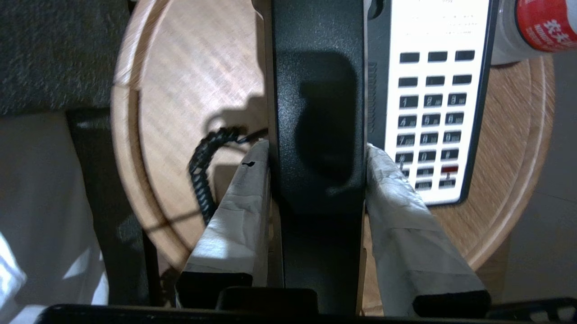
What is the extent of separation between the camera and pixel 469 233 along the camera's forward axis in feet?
0.984

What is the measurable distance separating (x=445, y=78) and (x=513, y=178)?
149 millimetres

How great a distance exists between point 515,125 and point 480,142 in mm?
37

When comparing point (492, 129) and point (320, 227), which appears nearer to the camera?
point (320, 227)

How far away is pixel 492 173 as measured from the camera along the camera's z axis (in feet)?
0.945

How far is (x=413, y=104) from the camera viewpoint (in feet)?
0.744

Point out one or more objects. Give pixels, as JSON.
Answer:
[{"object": "phone handset", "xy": [318, 112]}]

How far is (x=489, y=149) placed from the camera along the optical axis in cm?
28.2

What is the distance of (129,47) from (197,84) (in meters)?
0.060

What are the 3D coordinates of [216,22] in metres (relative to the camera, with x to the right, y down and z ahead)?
(-0.061, -0.121, 0.247)

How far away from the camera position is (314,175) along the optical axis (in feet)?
0.411

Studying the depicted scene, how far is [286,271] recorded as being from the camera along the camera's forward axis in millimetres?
137

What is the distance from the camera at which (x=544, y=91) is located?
274 millimetres

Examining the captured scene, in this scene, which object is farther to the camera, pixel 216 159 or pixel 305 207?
pixel 216 159

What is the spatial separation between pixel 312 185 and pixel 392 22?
0.147m

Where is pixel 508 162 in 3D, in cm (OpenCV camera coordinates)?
(21.6, -0.3, 28.7)

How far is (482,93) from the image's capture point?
228 millimetres
